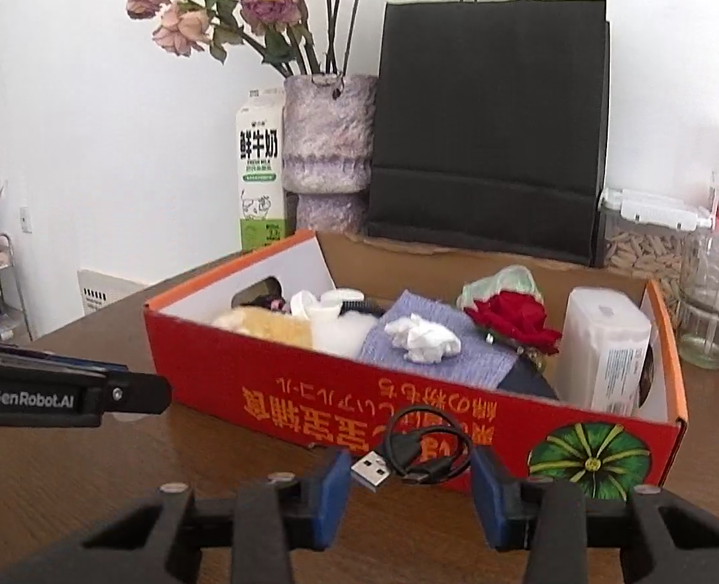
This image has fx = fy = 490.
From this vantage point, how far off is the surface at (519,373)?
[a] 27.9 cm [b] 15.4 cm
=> [a] 27.9 cm
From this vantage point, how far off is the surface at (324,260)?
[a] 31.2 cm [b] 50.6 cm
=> [b] 50.6 cm
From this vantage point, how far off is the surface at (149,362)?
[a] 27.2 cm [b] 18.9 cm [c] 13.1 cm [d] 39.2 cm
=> [d] 39.2 cm
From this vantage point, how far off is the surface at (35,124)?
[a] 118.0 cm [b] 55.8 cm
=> [a] 118.0 cm
